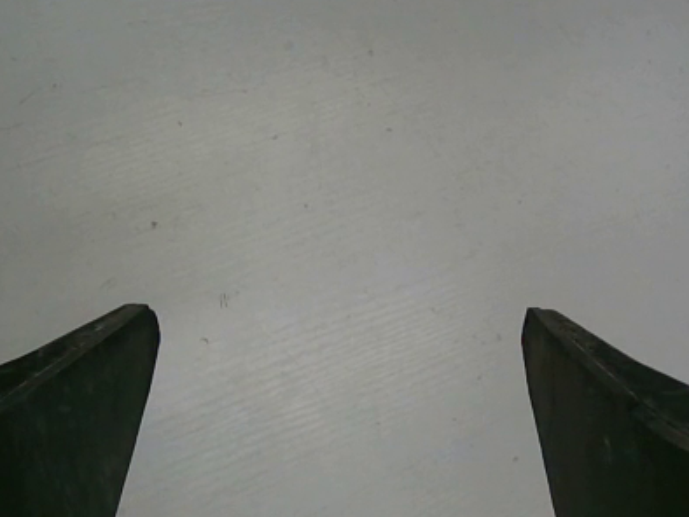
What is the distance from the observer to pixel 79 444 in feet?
0.374

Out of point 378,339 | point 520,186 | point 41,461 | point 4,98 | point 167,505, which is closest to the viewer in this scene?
point 41,461

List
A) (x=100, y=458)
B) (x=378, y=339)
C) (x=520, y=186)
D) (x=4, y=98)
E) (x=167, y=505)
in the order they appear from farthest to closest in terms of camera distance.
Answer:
(x=520, y=186) > (x=378, y=339) > (x=167, y=505) > (x=4, y=98) > (x=100, y=458)

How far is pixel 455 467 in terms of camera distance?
0.348 meters

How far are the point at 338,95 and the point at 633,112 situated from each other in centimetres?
18.0

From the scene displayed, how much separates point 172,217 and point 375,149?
10.2 centimetres

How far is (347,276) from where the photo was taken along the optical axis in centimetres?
32.9

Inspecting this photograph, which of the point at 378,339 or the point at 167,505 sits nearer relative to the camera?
the point at 167,505

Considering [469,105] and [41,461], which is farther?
[469,105]

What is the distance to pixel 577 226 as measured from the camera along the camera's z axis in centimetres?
37.4

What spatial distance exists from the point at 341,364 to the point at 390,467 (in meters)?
0.058

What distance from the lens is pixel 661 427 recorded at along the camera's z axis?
0.268 feet

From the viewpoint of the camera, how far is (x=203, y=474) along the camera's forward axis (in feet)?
1.003

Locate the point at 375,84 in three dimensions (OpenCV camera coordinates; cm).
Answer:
(1.5, -8.5, 33.4)

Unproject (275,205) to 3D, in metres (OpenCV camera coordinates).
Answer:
(-0.032, -0.025, 0.317)

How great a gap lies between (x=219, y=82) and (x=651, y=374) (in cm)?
24.9

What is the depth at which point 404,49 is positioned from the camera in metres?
0.339

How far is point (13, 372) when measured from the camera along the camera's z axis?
104 mm

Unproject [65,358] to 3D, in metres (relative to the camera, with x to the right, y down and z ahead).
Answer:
(-0.044, 0.016, 0.111)

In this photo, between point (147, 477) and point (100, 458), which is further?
point (147, 477)

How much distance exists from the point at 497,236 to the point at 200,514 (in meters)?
0.197

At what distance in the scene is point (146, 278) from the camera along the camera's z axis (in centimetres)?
29.8

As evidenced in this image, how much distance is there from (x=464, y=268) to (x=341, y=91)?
108 millimetres
